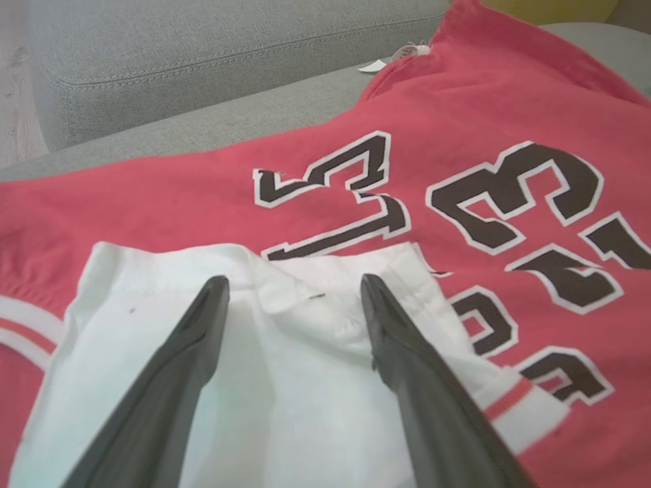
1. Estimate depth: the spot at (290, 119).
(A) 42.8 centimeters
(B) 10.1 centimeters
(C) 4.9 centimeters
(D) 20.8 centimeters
(D)
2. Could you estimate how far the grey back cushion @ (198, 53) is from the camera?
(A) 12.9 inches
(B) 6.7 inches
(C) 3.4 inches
(A)
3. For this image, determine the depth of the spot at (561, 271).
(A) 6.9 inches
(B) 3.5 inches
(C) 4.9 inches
(C)
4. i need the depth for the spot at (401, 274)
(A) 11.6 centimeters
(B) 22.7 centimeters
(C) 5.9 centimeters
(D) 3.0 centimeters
(A)
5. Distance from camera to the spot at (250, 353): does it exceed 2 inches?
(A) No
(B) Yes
(B)
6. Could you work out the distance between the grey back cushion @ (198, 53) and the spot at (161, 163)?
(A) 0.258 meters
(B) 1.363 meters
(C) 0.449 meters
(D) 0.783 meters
(A)
